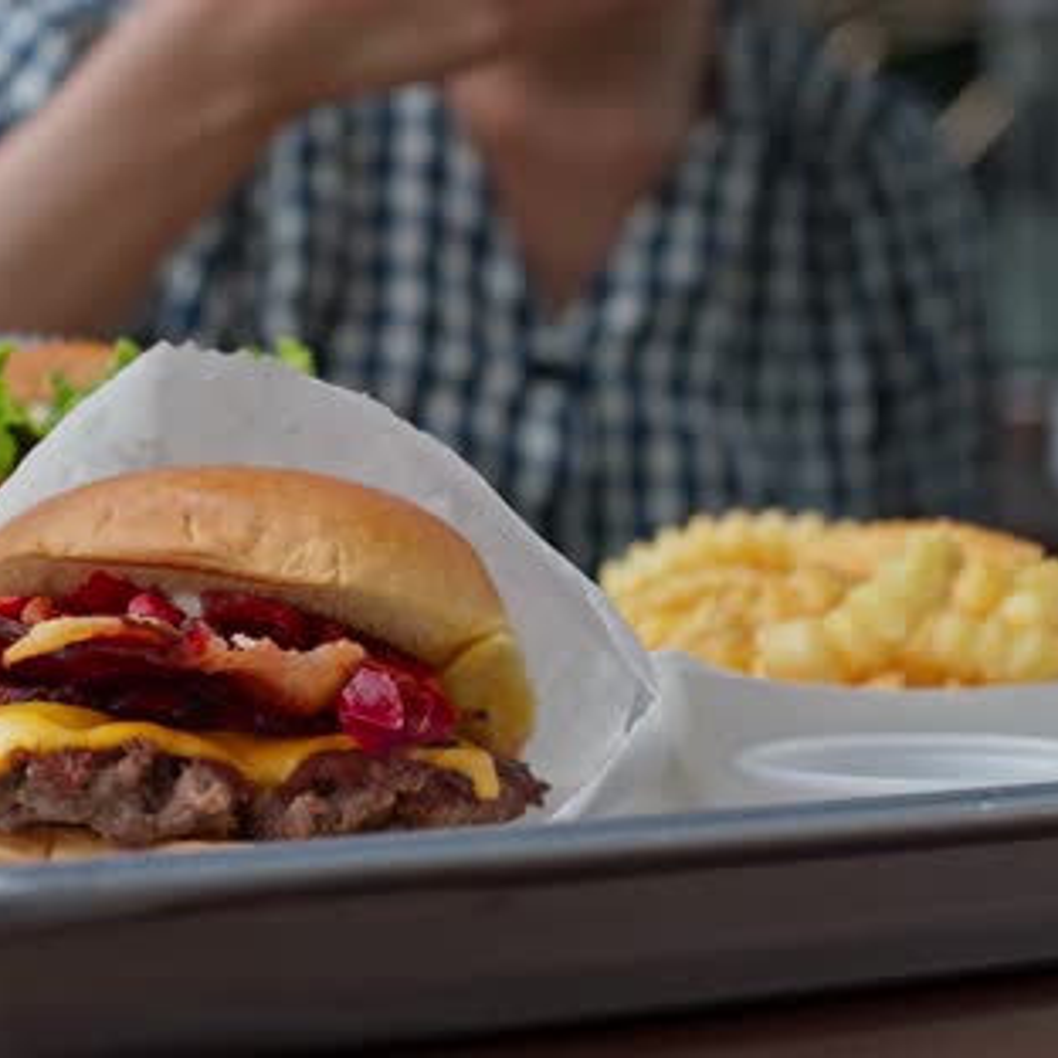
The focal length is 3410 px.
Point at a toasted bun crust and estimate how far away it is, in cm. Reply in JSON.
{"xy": [286, 564], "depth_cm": 55.5}
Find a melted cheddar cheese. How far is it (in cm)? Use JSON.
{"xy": [93, 730], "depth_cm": 52.8}
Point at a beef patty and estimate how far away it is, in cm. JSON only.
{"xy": [198, 791], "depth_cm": 52.3}
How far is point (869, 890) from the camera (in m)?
0.499
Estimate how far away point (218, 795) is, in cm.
52.3
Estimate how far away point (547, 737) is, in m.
0.608
